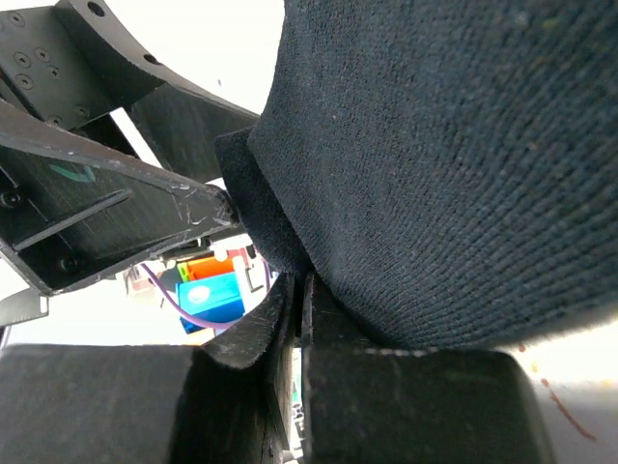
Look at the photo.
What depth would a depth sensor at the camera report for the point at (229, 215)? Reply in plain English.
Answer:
Seen from the camera, the point at (229, 215) lies at a depth of 13 centimeters.
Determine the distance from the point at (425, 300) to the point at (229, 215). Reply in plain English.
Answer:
The distance separating the point at (425, 300) and the point at (229, 215) is roughly 8 centimeters.
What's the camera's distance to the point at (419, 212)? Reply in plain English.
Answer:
The point at (419, 212) is at a depth of 7 centimeters.
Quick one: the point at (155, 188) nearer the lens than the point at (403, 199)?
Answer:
no
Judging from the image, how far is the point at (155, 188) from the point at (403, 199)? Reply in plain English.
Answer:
The actual distance between the point at (155, 188) and the point at (403, 199) is close to 9 centimeters.
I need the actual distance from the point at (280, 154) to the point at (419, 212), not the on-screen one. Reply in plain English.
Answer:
Between the point at (280, 154) and the point at (419, 212), the distance is 6 centimeters.
